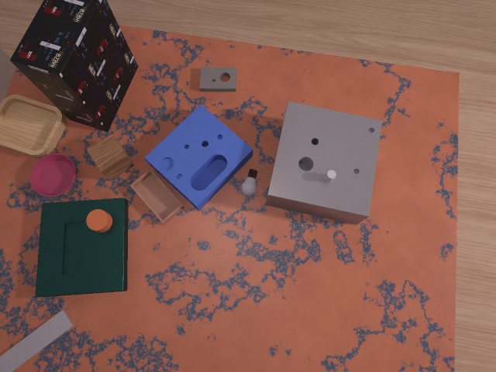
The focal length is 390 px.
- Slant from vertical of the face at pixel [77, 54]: 0°
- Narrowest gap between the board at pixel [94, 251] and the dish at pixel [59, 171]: 0.4 inches
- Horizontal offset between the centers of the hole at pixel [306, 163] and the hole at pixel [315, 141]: 1.4 inches
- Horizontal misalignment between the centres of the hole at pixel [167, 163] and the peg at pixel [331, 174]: 9.3 inches
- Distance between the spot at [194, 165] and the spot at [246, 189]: 3.4 inches
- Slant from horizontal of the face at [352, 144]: 0°
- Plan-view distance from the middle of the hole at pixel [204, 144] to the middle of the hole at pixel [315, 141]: 6.4 inches
